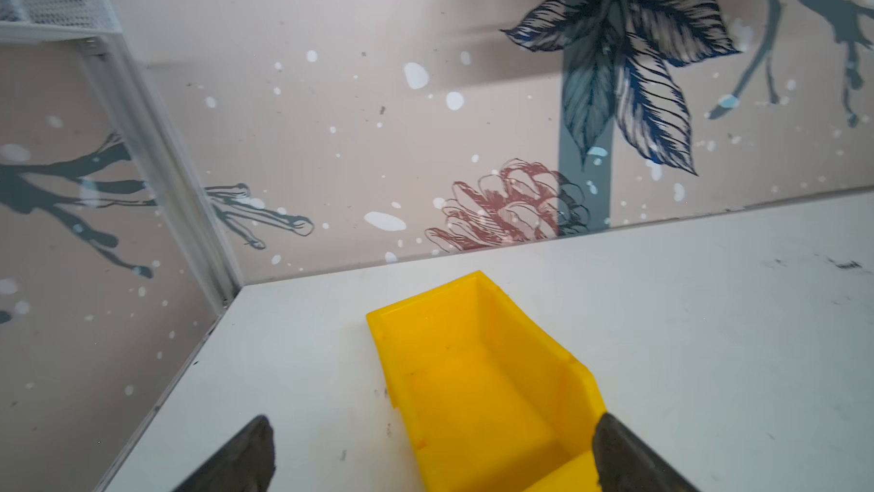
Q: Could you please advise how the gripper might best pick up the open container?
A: Gently pinch one side wall
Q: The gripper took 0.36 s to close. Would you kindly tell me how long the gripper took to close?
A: The gripper took 0.36 s to close.
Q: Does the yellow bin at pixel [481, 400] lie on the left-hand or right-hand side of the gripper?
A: Right
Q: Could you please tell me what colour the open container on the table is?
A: Bright yellow
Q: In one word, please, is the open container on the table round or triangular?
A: Rectangular
